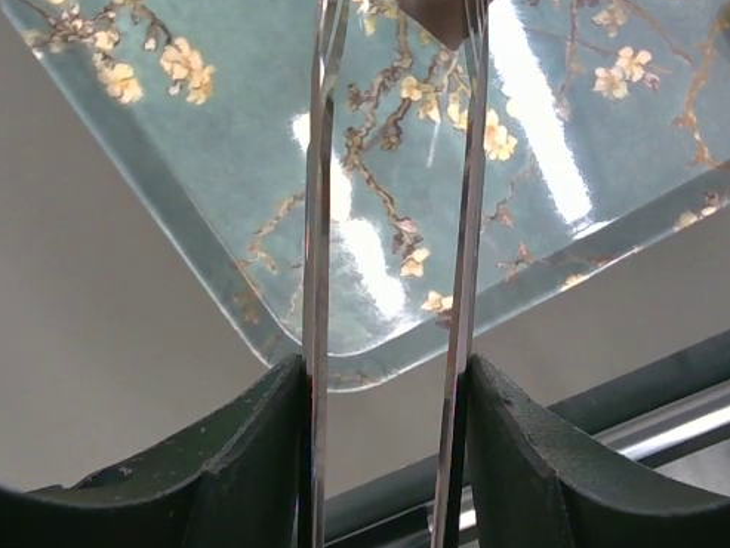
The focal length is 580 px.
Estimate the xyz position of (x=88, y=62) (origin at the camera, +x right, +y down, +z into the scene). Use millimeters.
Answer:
(-114, -87, 247)

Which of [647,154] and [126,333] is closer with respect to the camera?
[647,154]

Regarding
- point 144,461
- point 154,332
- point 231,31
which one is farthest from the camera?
point 154,332

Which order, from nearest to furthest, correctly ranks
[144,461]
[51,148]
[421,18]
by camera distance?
[144,461]
[421,18]
[51,148]

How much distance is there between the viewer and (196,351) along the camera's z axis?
29.0 centimetres

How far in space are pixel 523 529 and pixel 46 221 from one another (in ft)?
0.868

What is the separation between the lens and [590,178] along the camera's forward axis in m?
0.246

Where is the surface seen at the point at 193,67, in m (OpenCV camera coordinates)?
(-0.071, -0.085, 0.244)

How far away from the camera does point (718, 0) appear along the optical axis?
22.1 cm

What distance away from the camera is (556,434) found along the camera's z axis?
0.090 meters

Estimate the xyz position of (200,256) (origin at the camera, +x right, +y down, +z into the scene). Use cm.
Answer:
(-7.2, -0.7, 26.0)

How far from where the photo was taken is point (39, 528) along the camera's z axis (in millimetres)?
41

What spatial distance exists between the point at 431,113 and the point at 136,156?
125 mm

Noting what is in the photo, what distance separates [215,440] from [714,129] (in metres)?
0.241

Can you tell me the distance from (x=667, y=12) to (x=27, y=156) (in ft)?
0.910

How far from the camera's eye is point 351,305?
0.896 feet

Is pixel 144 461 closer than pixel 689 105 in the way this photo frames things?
Yes

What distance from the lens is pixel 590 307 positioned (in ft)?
0.879

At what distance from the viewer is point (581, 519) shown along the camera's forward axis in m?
0.055

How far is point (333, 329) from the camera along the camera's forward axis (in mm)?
278

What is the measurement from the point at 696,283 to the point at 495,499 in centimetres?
21.2

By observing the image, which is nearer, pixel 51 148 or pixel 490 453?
pixel 490 453

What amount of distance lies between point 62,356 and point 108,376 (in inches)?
0.96
